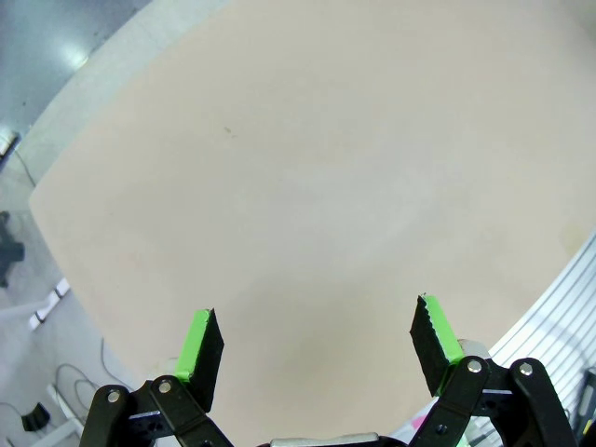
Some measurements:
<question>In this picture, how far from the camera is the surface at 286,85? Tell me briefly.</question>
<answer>The estimated depth of the surface at 286,85 from the camera is 40.3 cm.</answer>
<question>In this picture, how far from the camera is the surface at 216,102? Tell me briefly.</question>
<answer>The estimated depth of the surface at 216,102 from the camera is 40.9 cm.</answer>
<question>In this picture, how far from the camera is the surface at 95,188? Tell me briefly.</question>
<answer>The estimated depth of the surface at 95,188 from the camera is 41.9 cm.</answer>
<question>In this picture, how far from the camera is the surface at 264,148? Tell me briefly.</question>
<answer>The estimated depth of the surface at 264,148 from the camera is 40.2 cm.</answer>
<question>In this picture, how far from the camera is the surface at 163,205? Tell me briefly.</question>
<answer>The estimated depth of the surface at 163,205 from the camera is 40.9 cm.</answer>
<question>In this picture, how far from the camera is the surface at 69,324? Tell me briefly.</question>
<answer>The estimated depth of the surface at 69,324 from the camera is 139.1 cm.</answer>
